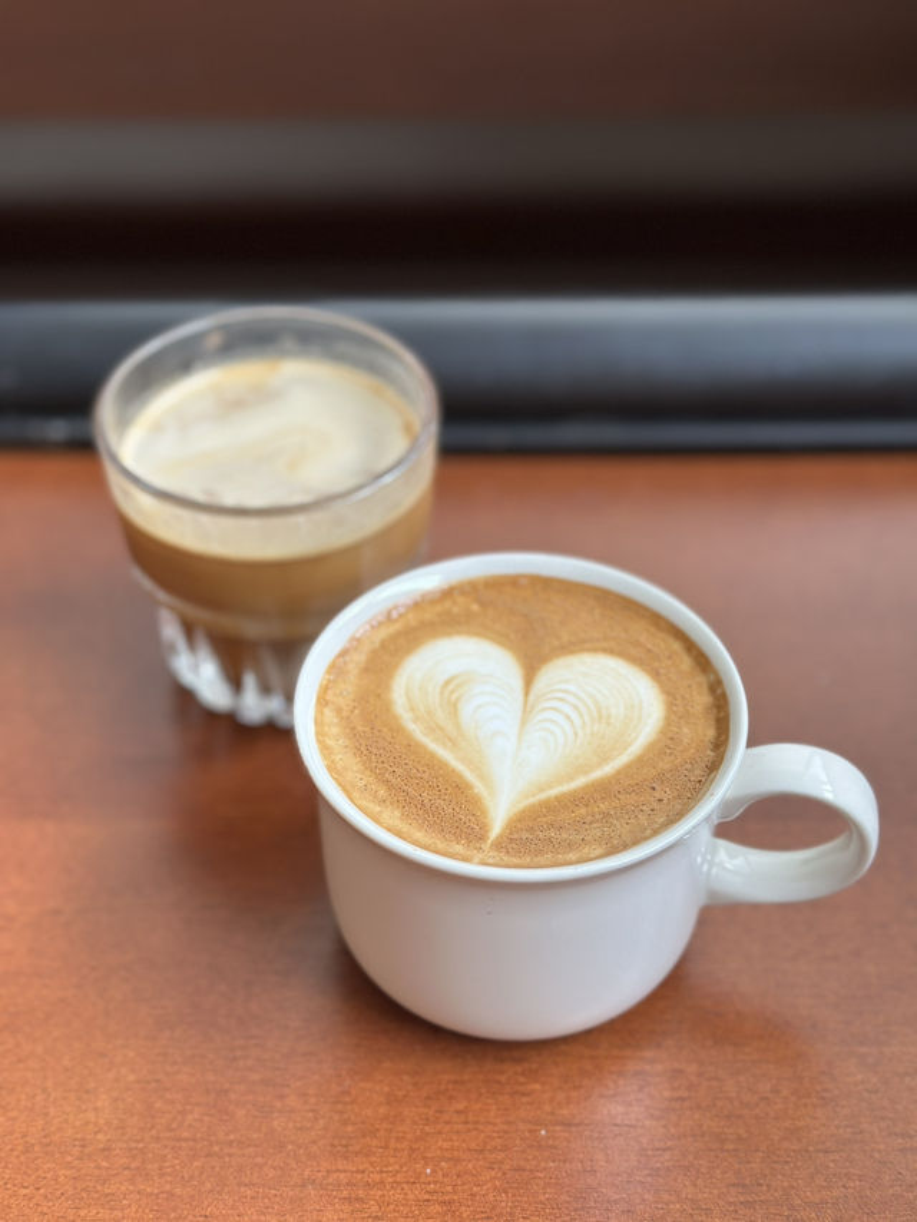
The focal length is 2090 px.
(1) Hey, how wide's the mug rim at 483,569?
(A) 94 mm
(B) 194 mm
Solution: A
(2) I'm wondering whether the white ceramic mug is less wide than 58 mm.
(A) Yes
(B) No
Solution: B
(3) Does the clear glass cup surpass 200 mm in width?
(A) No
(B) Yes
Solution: A
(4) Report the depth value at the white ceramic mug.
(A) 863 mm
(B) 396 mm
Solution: B
